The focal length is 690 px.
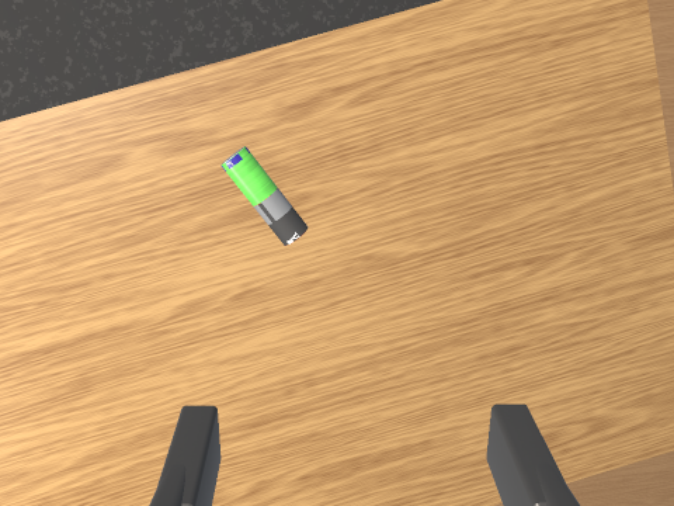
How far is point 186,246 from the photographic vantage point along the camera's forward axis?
474 millimetres

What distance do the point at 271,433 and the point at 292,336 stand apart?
0.078m

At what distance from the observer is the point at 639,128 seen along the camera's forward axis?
50.1 centimetres

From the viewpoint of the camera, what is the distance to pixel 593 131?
0.496 meters

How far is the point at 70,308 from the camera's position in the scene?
47.3 cm

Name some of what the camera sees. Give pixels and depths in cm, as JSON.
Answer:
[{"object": "battery", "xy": [264, 196], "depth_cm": 45.3}]

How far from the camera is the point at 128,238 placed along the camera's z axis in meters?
0.467

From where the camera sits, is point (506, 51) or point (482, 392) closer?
point (506, 51)

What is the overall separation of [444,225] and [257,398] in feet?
0.613

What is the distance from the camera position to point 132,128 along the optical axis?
0.452 meters

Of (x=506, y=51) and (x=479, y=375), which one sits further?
(x=479, y=375)

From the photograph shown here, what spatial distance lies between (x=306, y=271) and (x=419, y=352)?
0.106 metres

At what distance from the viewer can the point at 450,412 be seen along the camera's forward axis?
20.90 inches

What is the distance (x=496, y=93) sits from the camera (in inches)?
18.92

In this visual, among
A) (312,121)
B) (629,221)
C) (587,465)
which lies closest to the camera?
(312,121)

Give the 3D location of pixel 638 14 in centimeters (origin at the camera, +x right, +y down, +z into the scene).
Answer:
(20.8, -16.5, 48.2)

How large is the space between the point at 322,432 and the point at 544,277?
7.98 inches

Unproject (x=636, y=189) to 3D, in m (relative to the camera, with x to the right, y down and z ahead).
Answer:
(0.219, -0.047, 0.511)
